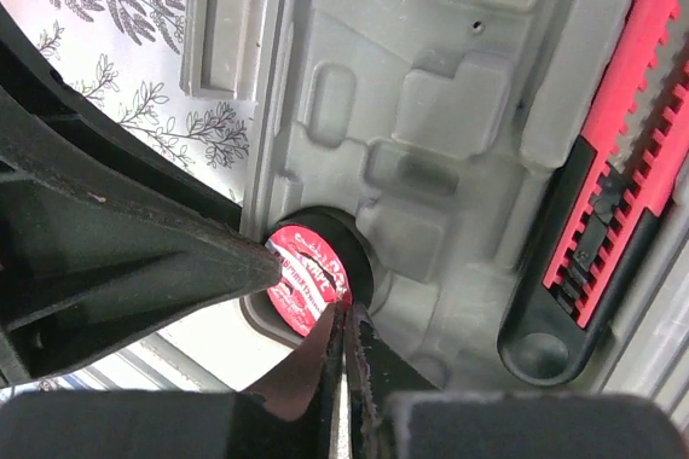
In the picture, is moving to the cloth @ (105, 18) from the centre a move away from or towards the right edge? away from
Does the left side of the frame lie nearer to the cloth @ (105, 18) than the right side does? yes
